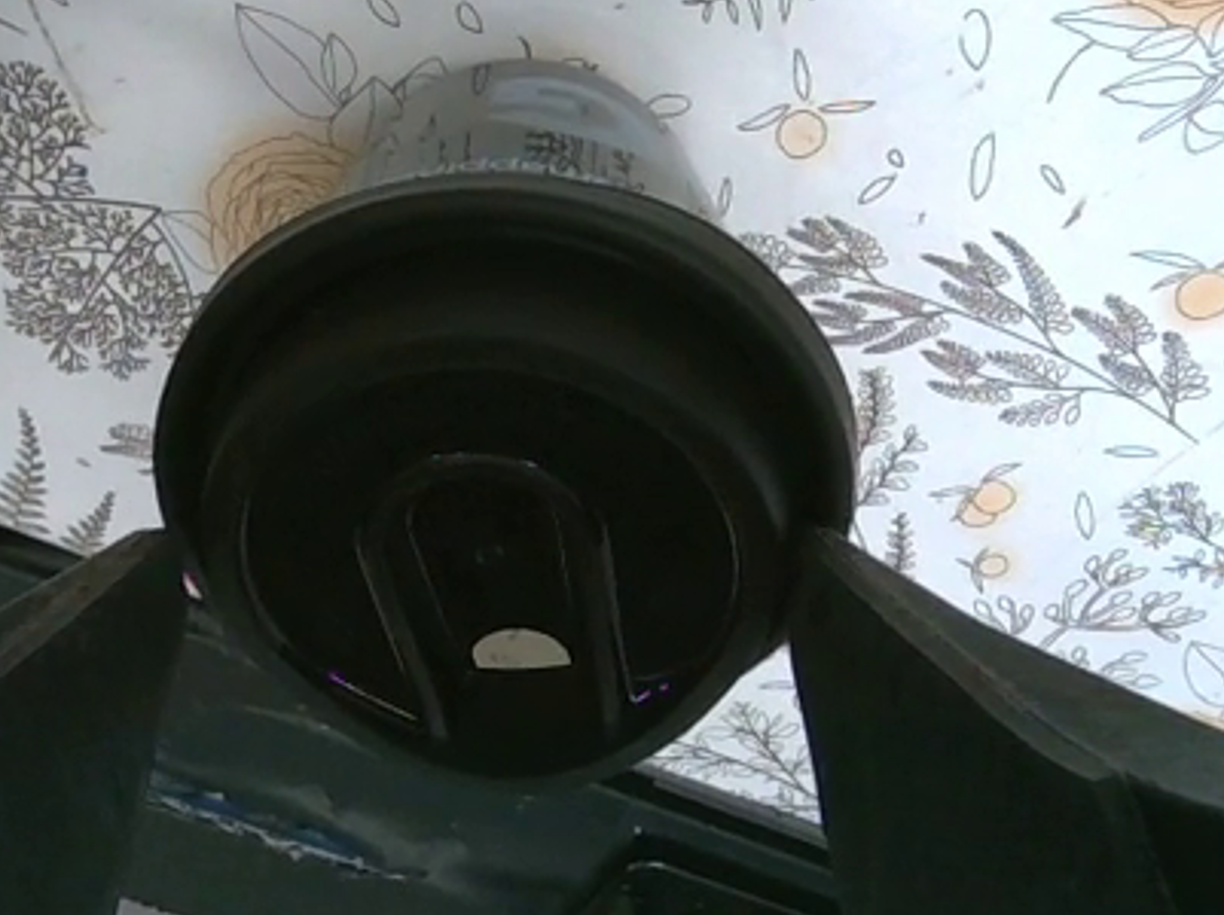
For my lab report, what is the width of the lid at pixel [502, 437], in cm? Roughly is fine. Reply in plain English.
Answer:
The estimated width of the lid at pixel [502, 437] is 8 cm.
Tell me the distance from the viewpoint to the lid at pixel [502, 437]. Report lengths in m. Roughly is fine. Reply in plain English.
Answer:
The lid at pixel [502, 437] has a depth from the camera of 0.13 m.
